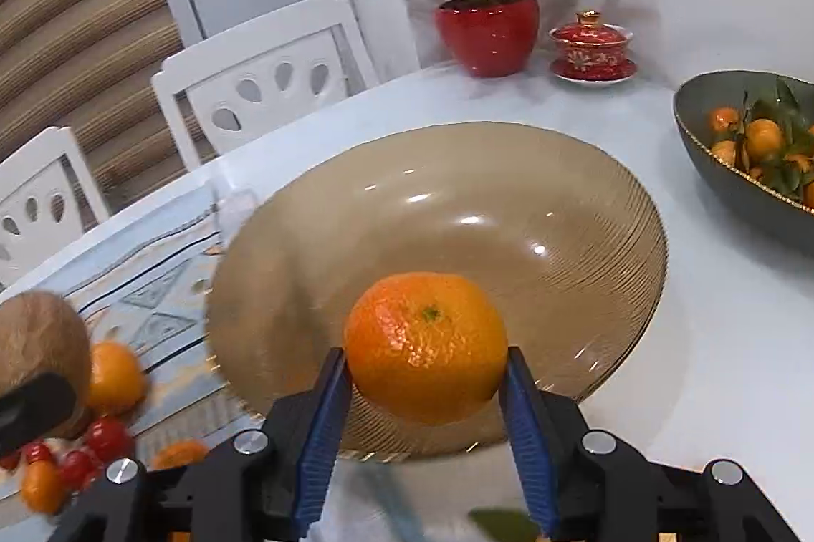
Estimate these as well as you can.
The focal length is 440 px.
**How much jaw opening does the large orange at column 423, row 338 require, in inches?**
1.7 in

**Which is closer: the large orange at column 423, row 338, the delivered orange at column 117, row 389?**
the large orange

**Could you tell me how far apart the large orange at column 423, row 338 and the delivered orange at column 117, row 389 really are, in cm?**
26.6 cm

